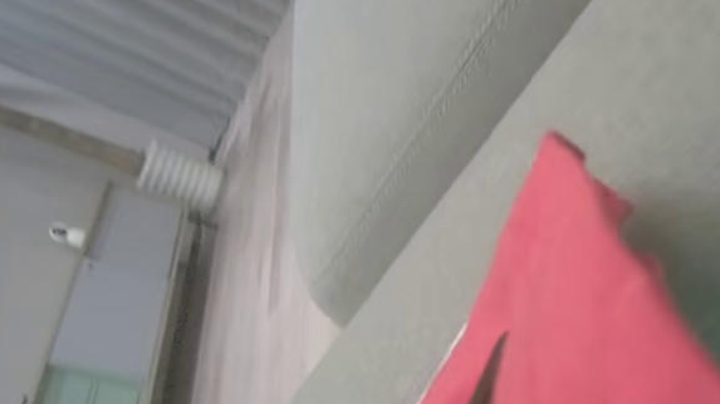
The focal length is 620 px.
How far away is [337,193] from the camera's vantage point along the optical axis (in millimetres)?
516

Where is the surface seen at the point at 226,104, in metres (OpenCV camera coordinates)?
(-0.766, -0.569, 4.239)

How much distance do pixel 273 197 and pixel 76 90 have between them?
2.220 metres

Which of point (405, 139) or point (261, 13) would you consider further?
point (261, 13)

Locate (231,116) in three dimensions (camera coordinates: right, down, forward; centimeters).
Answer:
(-74.3, -50.6, 425.7)

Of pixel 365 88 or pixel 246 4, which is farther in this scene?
pixel 246 4

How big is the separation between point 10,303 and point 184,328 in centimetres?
67.3

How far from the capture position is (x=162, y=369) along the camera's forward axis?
8.535 ft

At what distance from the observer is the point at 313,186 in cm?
55.8

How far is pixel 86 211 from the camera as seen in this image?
136.20 inches

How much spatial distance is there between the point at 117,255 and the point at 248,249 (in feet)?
2.241

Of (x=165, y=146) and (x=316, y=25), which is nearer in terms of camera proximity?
(x=316, y=25)

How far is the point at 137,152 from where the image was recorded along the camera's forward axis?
3.652 m

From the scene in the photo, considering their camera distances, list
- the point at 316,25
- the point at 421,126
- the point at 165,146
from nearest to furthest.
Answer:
the point at 421,126
the point at 316,25
the point at 165,146

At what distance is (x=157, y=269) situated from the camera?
2.963 meters

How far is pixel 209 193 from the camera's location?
3.598 m

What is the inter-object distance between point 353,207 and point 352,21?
0.161 m

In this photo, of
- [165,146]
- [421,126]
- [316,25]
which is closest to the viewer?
[421,126]

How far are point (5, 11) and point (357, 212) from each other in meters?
3.927

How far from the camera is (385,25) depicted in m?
0.493

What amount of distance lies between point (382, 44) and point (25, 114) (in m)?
3.437

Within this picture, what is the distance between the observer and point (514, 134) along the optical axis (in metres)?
0.234

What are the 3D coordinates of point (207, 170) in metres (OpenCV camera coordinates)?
(-0.768, -0.150, 3.663)
